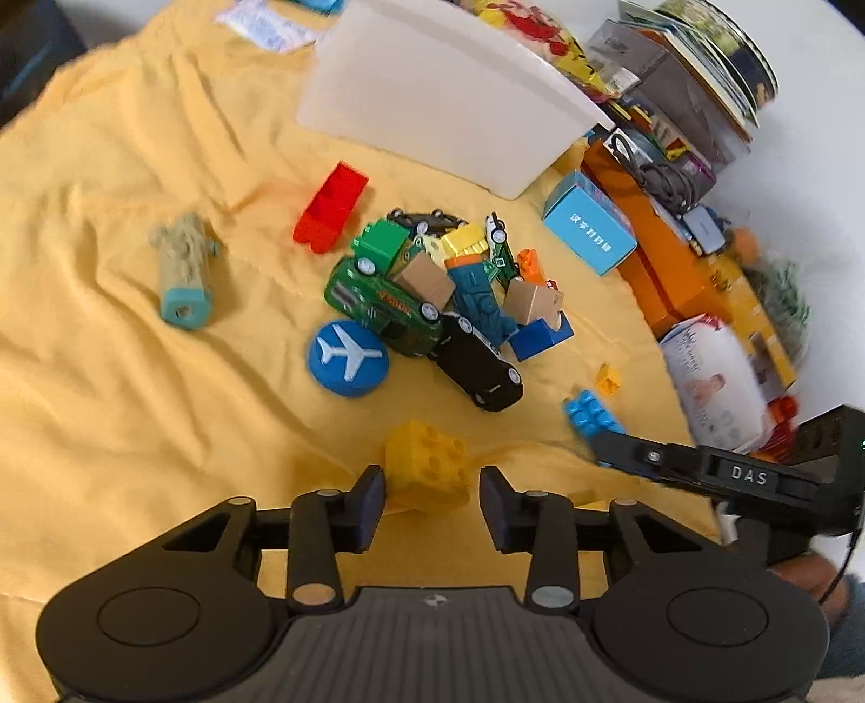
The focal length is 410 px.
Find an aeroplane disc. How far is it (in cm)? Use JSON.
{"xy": [348, 357], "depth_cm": 17.8}
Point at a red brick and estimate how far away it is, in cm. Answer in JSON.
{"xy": [330, 207], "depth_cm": 20.0}
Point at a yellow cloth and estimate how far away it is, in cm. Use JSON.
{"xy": [135, 379], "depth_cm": 12.2}
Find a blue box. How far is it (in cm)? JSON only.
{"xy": [590, 230], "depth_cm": 38.5}
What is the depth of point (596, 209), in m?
0.368
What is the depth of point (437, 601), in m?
0.060
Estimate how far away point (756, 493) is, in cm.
13.7
